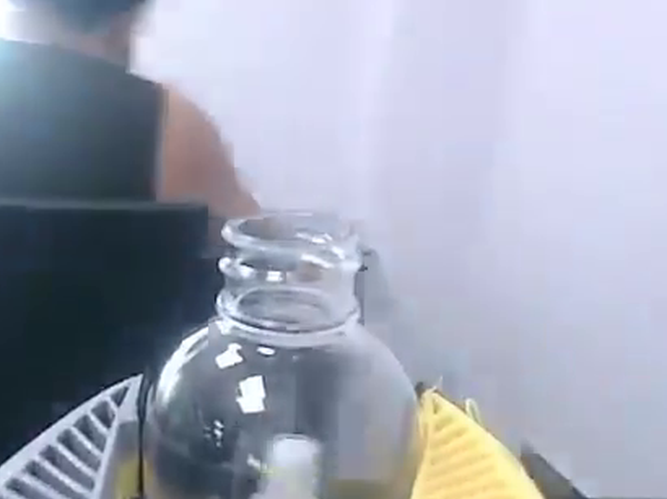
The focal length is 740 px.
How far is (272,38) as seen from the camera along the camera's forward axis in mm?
1979

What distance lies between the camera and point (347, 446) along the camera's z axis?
0.111 meters

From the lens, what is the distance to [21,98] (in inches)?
28.06

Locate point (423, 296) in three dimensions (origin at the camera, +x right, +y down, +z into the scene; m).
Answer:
(0.220, 0.116, 1.859)

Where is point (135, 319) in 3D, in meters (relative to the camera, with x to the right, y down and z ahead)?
(-0.187, 0.067, 0.686)

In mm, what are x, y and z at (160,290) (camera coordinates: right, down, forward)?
(-165, 39, 693)

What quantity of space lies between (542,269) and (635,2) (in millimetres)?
472

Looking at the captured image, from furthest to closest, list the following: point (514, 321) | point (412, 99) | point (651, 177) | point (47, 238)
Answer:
point (412, 99) > point (514, 321) > point (651, 177) > point (47, 238)

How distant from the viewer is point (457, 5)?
5.348 ft

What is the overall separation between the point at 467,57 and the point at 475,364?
65.4 centimetres

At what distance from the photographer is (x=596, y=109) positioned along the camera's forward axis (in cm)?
122.6

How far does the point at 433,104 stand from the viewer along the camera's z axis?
174.8 cm

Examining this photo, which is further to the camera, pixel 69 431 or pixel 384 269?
pixel 384 269

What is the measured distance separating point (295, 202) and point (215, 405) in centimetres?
193.8

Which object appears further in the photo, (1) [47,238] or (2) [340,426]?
(1) [47,238]

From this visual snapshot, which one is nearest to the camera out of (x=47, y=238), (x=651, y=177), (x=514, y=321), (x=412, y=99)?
(x=47, y=238)

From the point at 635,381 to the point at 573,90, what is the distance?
0.474 m

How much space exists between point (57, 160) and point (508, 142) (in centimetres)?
97.3

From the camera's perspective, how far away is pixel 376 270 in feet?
6.793

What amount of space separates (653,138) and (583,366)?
1.312 feet

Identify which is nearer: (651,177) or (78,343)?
(78,343)

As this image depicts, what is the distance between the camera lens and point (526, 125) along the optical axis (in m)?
1.419

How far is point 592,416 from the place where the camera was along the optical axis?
4.173ft
